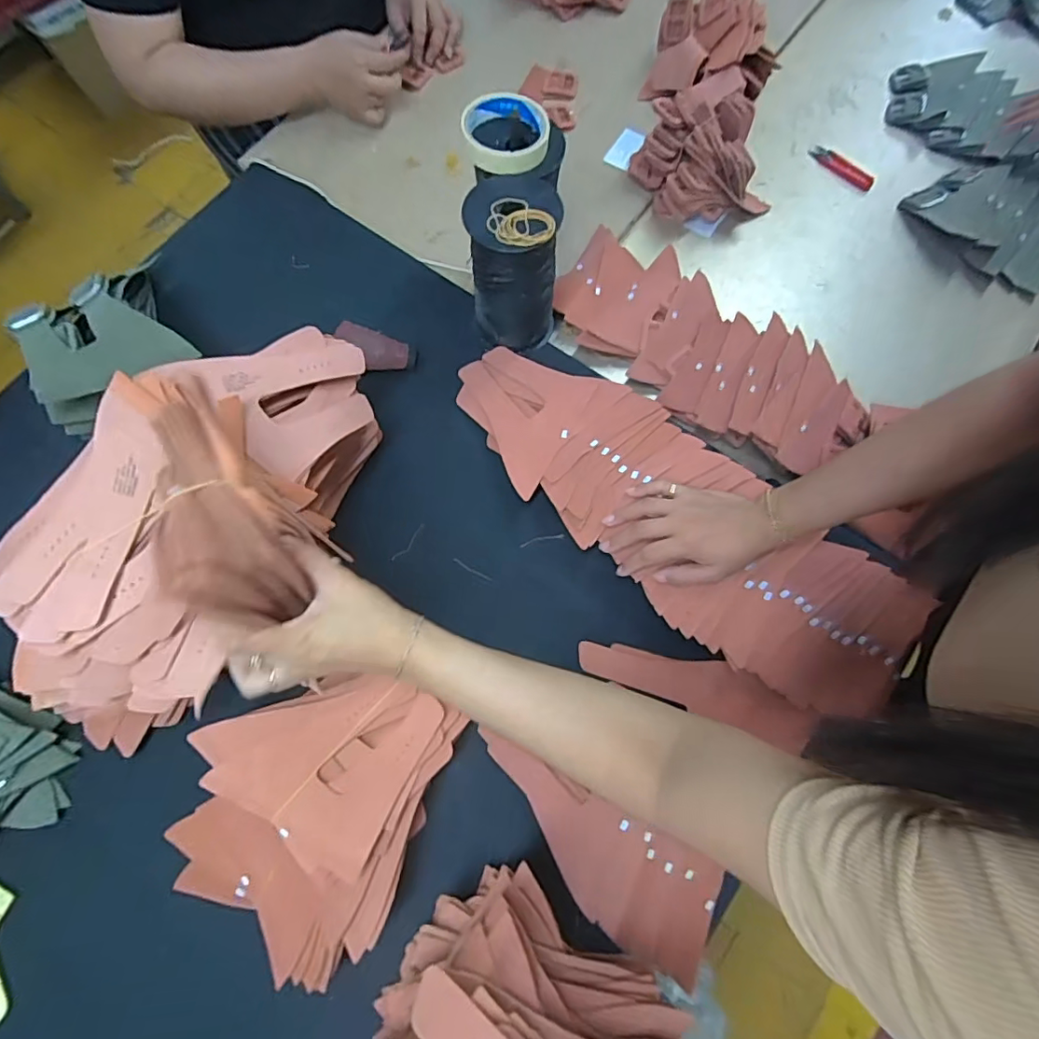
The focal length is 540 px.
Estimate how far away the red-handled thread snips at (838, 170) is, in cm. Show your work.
Opposite edges: (812, 148), (871, 188)
Real span ~ 10.4 cm
Apparent span = sqrt((871 - 812)**2 + (188 - 148)**2) = 71 px
Depth = focal length * real span / apparent span = 540 * 10.4 / 71 = 79.1 cm
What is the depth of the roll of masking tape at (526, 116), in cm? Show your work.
Opposite edges: (461, 131), (550, 131)
Real span ~ 9.1 cm
Apparent span = 550 - 461 = 89 px
Depth = focal length * real span / apparent span = 540 * 9.1 / 89 = 55.2 cm
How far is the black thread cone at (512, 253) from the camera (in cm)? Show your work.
Opposite edges: (516, 175), (499, 346)
Real span ~ 19.0 cm
Apparent span = sqrt((516 - 499)**2 + (346 - 175)**2) = 172 px
Depth = focal length * real span / apparent span = 540 * 19.0 / 172 = 59.7 cm
